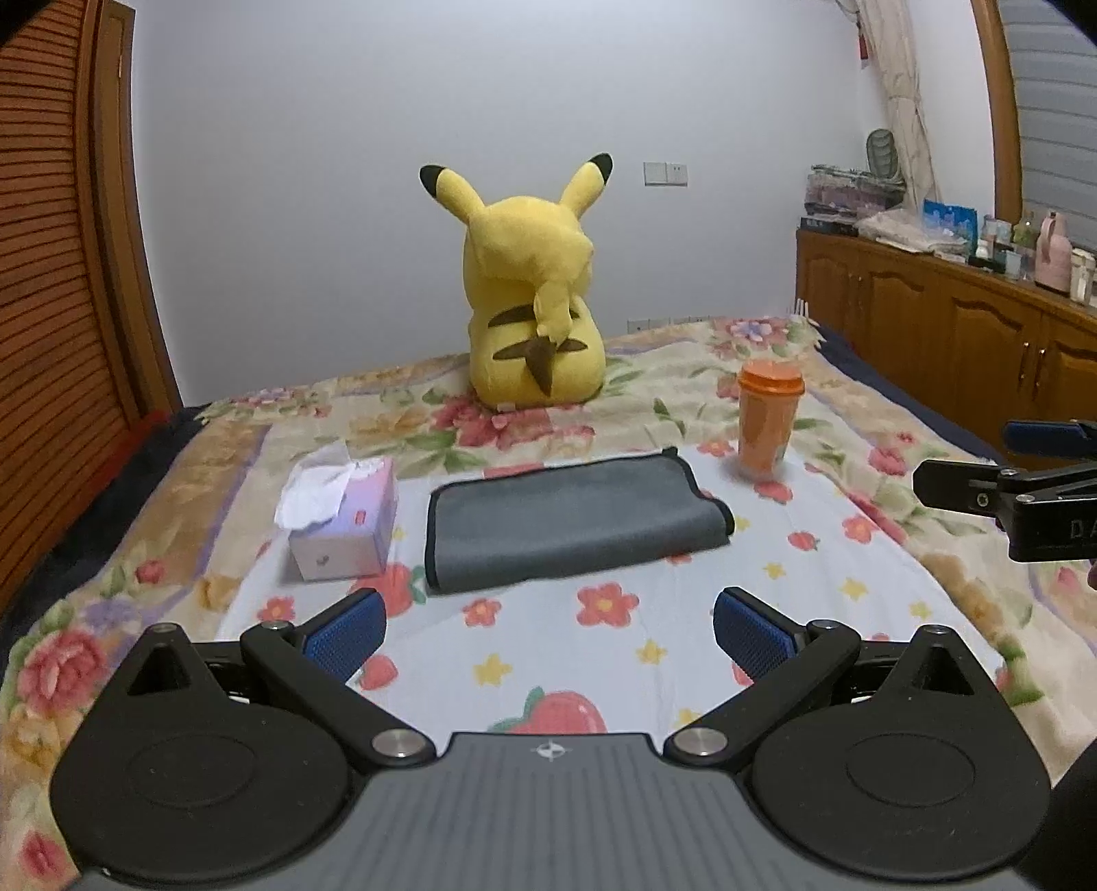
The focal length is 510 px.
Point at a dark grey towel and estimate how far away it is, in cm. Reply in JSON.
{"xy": [618, 512], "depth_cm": 53.3}
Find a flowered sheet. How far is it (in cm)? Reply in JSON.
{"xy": [203, 530], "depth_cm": 56.1}
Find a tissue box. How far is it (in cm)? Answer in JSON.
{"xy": [348, 545], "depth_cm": 45.9}
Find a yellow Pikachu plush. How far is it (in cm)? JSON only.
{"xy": [535, 341], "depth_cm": 77.7}
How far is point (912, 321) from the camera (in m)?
1.289
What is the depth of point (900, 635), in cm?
35.6
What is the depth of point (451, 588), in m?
0.452
